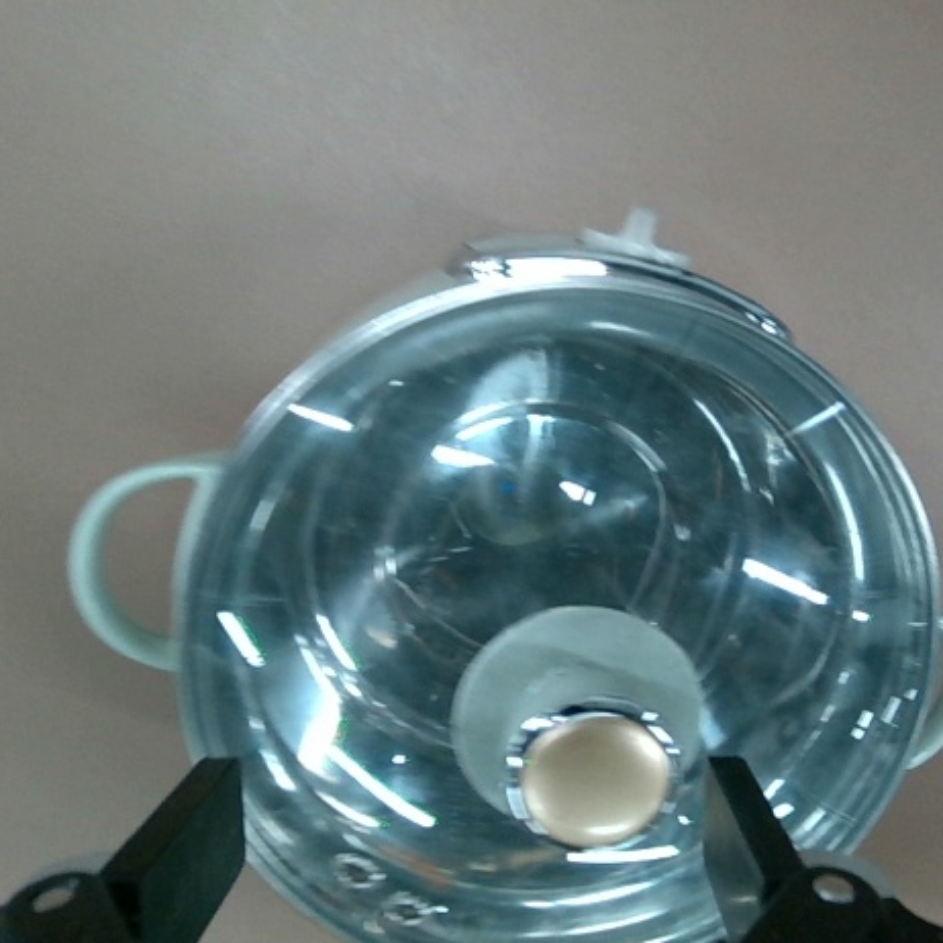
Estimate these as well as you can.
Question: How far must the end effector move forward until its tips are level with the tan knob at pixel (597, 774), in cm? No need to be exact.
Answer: 3 cm

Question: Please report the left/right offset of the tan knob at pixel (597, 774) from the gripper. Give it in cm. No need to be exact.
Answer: right: 3 cm

